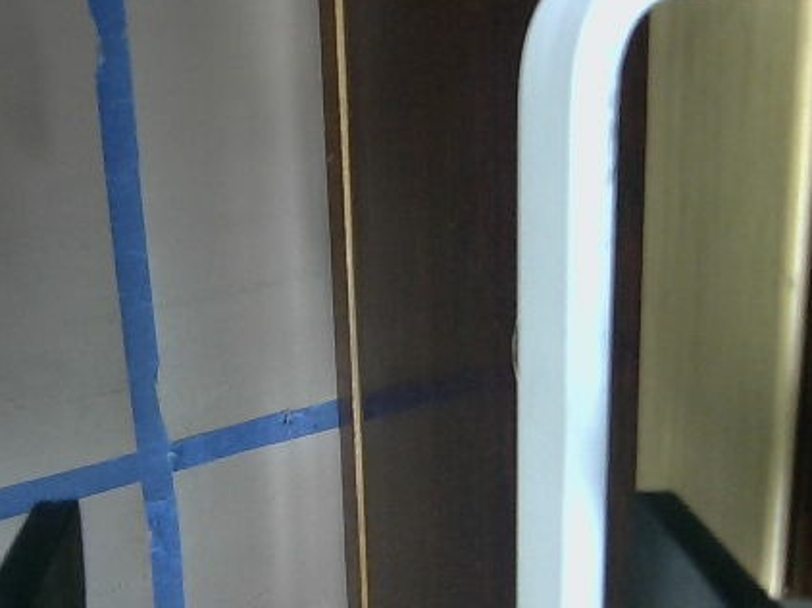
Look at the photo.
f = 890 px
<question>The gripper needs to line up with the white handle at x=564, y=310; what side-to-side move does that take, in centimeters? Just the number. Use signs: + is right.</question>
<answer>2.8</answer>
